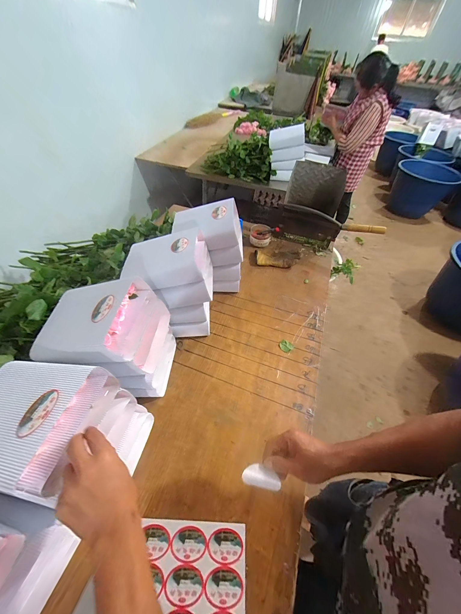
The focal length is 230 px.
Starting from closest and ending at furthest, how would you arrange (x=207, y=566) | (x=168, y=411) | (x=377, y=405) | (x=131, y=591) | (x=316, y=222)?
(x=131, y=591) → (x=207, y=566) → (x=168, y=411) → (x=316, y=222) → (x=377, y=405)

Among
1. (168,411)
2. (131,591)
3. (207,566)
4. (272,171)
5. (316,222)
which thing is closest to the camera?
(131,591)

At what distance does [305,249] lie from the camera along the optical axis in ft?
3.623

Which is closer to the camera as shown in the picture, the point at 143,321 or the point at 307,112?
the point at 143,321

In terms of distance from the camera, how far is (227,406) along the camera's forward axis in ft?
2.130

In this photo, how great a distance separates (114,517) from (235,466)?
0.346 metres

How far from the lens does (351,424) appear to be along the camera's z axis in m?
1.261

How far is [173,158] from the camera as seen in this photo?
65.73 inches

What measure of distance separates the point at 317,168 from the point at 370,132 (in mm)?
692

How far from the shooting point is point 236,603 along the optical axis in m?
0.422

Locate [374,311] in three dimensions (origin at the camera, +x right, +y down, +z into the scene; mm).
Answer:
(1060, 36, 1711)

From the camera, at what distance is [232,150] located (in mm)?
1425

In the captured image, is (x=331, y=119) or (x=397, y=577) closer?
(x=397, y=577)

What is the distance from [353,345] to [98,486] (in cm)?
161.5

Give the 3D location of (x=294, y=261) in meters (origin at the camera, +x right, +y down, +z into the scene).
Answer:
(0.278, -0.199, 1.017)

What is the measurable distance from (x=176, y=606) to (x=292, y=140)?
1866mm

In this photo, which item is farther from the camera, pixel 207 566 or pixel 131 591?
pixel 207 566

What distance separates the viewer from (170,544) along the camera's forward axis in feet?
1.537

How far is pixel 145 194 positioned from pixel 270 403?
5.923 ft

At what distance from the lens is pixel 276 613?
1.360 ft

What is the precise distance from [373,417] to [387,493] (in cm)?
109.1

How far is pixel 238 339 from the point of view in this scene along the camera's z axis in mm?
796

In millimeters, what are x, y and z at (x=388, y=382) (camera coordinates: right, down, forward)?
(951, 453, 1406)
